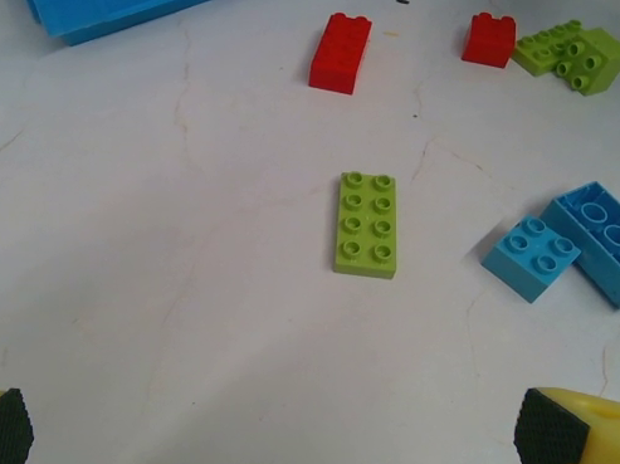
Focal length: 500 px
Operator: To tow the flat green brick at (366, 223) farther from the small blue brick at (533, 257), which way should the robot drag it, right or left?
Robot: left
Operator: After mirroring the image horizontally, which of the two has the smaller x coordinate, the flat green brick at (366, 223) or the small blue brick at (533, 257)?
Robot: the small blue brick
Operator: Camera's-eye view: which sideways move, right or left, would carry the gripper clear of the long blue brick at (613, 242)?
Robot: left
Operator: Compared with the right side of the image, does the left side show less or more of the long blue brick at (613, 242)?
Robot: less
